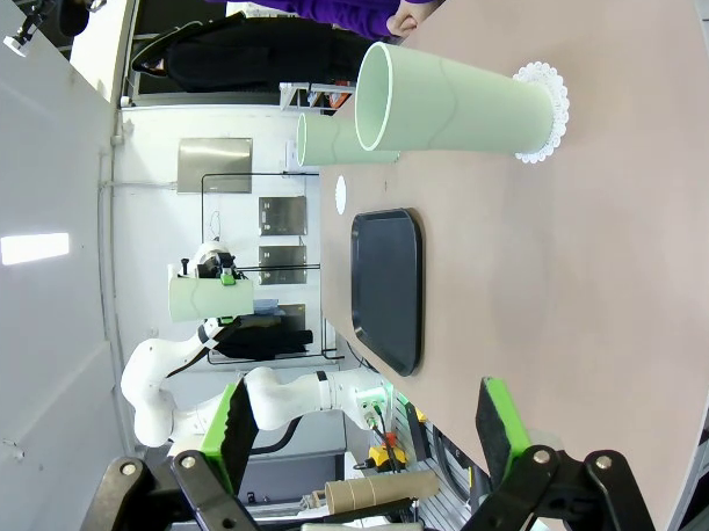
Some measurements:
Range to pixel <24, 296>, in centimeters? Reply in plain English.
From the lens, pixel <24, 296> is about 218 cm away.

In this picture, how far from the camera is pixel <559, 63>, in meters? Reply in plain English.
Pixel <559, 63> has a depth from the camera of 0.30 m.

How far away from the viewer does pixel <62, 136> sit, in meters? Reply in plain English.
Pixel <62, 136> lies at roughly 2.69 m from the camera.

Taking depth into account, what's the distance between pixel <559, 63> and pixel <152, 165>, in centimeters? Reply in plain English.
The distance from pixel <559, 63> to pixel <152, 165> is 454 cm.

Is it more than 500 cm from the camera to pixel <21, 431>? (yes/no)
No.

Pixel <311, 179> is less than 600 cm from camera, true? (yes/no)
Yes.

